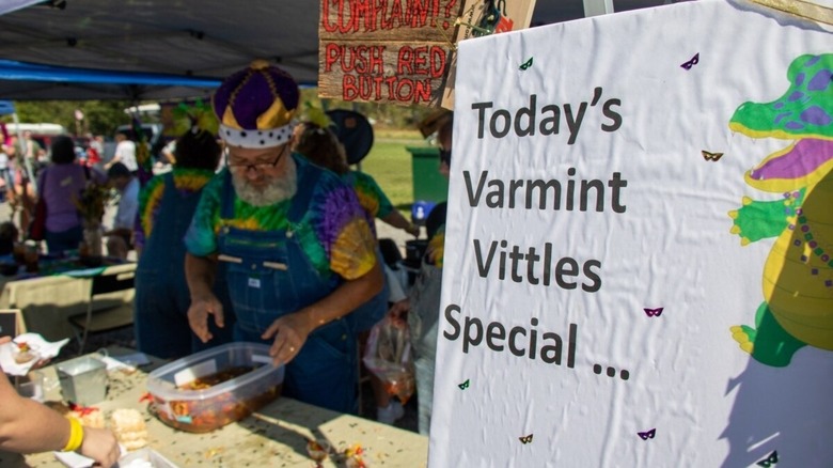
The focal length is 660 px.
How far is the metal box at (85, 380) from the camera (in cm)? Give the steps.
Edge pixels: (56, 373), (107, 373)
Real span: about 19.0 cm
Span in pixels = 107 - 56 = 51 px
Depth = focal length * real span / span in pixels = 660 * 19.0 / 51 = 245.9 cm
